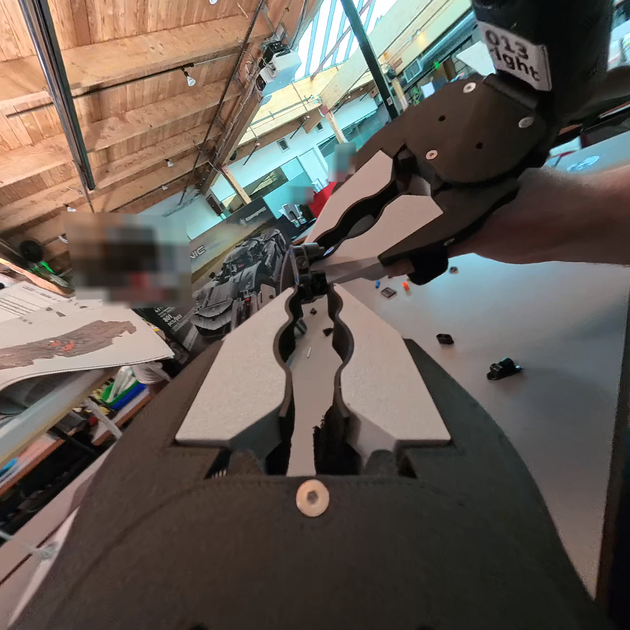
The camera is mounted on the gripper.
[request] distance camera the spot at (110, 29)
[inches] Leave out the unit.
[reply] 107.1
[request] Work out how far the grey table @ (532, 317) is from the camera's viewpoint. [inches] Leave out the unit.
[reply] 9.4
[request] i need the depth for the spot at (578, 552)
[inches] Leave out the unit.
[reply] 4.8
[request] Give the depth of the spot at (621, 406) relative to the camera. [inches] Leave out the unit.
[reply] 6.0
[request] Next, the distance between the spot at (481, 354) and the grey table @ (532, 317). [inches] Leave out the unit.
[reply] 2.3
